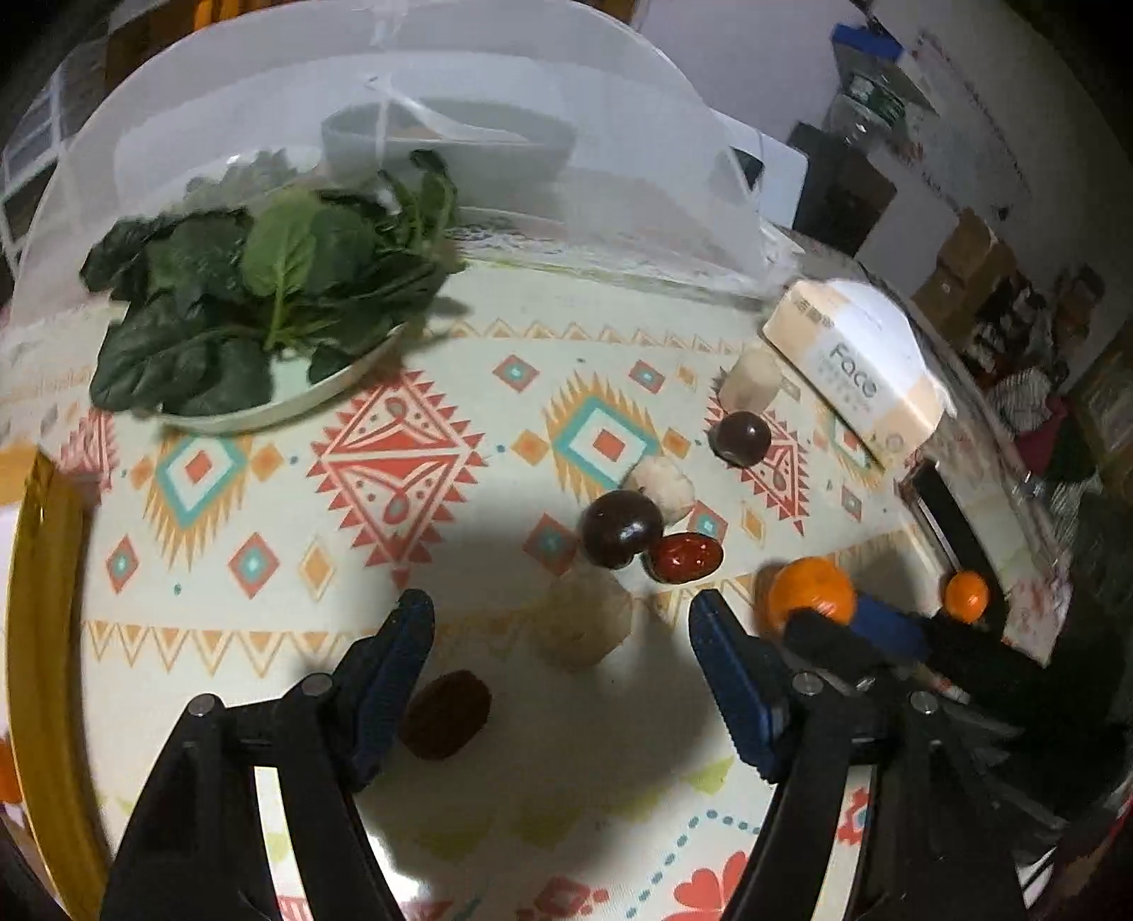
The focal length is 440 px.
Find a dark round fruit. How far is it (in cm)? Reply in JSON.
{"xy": [623, 523], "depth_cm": 14.6}
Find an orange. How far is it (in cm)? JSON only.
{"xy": [816, 583], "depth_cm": 14.0}
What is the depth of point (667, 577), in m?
0.155
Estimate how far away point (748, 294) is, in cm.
27.7
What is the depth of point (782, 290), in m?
0.263
